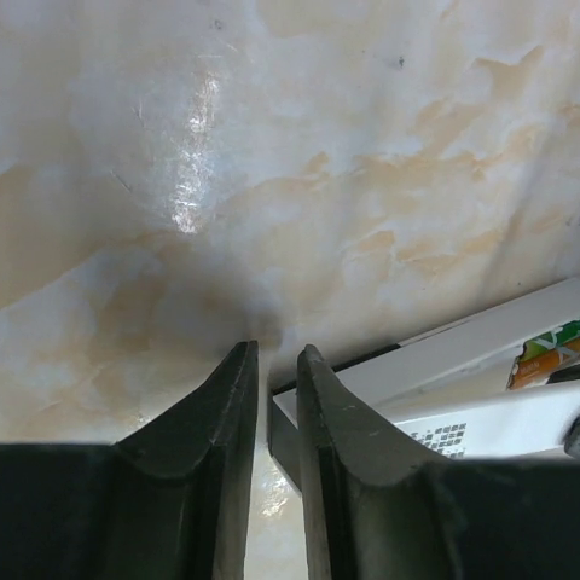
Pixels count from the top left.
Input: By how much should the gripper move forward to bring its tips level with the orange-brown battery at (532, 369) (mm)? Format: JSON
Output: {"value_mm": 23}
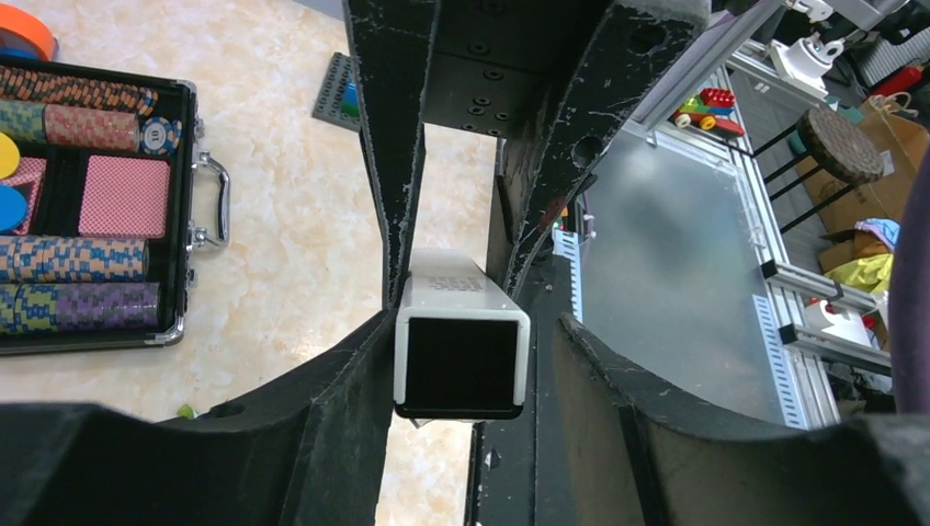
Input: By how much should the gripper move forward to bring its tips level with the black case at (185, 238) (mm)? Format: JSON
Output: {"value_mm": 217}
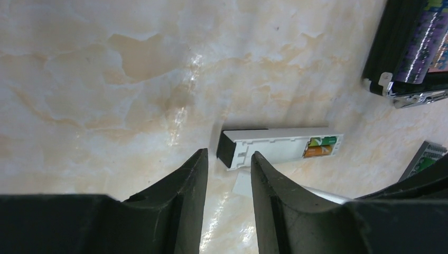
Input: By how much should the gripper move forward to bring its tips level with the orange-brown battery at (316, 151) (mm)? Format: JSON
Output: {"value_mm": 58}
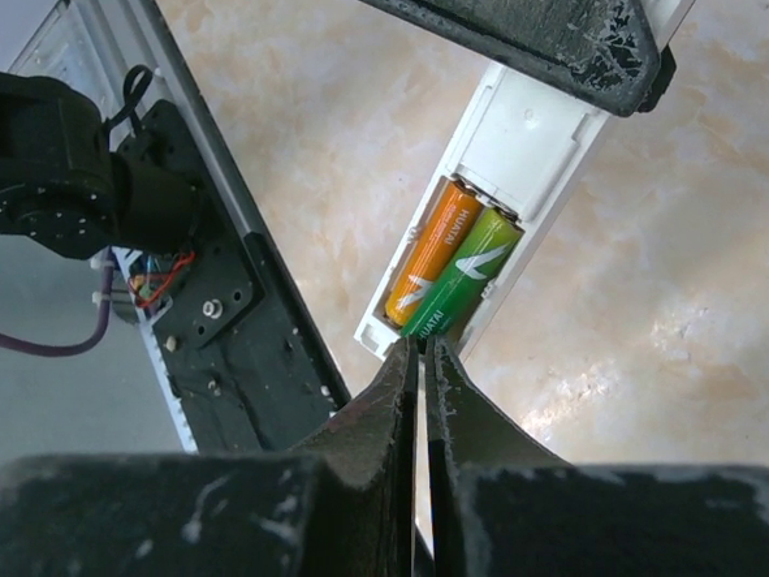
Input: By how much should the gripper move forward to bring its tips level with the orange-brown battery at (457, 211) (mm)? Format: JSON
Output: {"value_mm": 15}
